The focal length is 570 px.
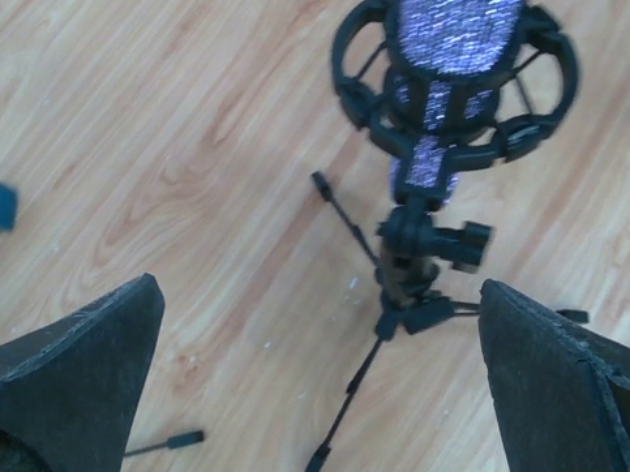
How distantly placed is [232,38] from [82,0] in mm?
143

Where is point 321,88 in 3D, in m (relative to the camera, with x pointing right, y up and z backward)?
(0.005, 0.112, -0.424)

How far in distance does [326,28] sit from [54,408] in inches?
15.77

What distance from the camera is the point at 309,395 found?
1.190 ft

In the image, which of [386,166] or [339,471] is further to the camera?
[386,166]

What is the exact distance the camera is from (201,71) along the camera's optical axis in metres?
0.443

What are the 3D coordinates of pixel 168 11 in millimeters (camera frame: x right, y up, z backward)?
(-121, 187, -463)

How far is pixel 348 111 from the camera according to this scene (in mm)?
221

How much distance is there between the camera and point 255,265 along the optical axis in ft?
1.285

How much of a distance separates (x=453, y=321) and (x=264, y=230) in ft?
0.468

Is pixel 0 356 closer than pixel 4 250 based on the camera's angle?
Yes

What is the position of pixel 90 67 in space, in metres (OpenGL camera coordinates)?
(-0.183, 0.138, -0.457)

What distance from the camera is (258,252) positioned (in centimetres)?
39.4

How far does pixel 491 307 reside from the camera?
0.451ft

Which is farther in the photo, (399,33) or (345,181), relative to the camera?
(345,181)

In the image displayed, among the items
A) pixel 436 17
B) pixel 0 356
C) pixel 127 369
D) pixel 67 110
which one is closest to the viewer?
pixel 0 356

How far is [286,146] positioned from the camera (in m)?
0.415

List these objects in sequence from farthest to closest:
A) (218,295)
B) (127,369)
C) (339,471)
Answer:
(218,295), (339,471), (127,369)

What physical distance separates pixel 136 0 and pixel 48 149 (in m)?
0.146

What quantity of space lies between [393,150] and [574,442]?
0.443ft

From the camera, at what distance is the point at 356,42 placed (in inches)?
16.98

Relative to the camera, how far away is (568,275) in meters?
0.363

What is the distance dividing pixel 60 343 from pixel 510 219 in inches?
13.13
